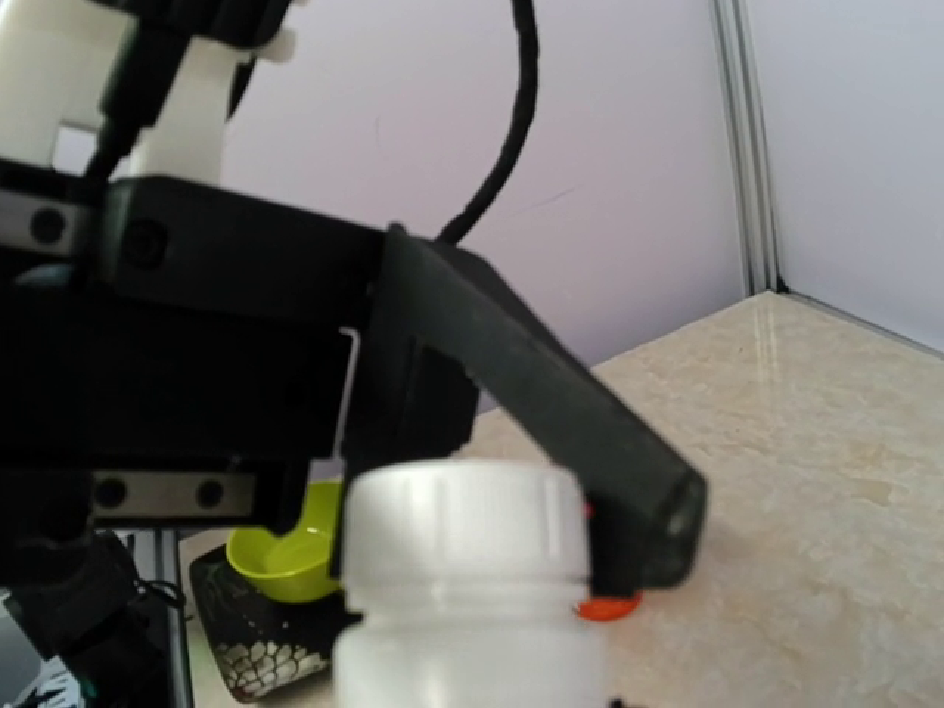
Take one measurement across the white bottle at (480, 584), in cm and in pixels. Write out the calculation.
Real size: about 2.7 cm
Edge pixels: (344, 584), (586, 584)
Size in pixels = 586 - 344 = 242 px
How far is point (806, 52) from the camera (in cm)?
70.9
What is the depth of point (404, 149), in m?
0.696
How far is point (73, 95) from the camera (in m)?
0.116
